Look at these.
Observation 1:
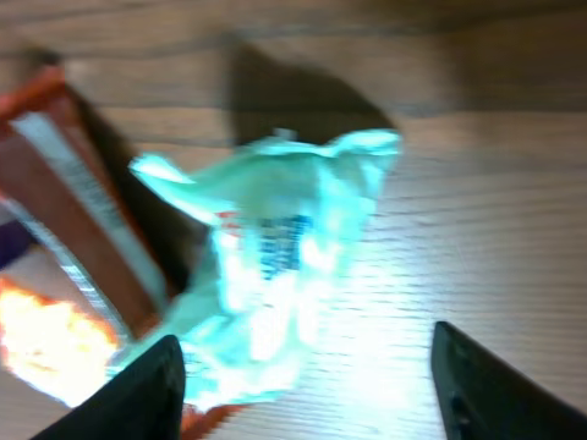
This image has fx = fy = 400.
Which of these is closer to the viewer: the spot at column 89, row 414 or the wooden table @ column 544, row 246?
the spot at column 89, row 414
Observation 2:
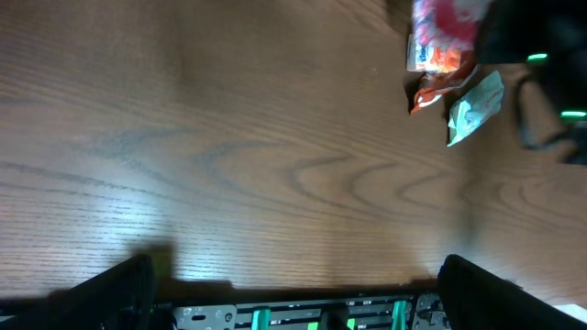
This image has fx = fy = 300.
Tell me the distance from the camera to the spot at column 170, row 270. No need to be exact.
around 0.36 meters
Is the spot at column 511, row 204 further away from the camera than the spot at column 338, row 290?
yes
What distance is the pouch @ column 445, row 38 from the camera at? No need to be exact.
around 0.39 meters
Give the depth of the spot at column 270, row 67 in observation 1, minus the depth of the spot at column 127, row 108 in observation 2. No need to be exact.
-0.18 meters
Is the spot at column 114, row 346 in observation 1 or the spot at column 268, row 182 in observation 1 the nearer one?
the spot at column 268, row 182 in observation 1
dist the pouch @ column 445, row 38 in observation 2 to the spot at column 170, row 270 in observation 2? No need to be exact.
around 0.46 meters
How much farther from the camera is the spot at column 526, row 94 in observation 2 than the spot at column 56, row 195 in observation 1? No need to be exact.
0.42 meters
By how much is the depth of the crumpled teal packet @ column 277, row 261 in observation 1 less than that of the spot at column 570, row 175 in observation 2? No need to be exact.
0.53 meters
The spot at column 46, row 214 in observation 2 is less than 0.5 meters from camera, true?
yes
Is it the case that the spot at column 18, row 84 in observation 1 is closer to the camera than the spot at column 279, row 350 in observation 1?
no
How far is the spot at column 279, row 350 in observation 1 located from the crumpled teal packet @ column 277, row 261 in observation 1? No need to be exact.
around 0.04 meters
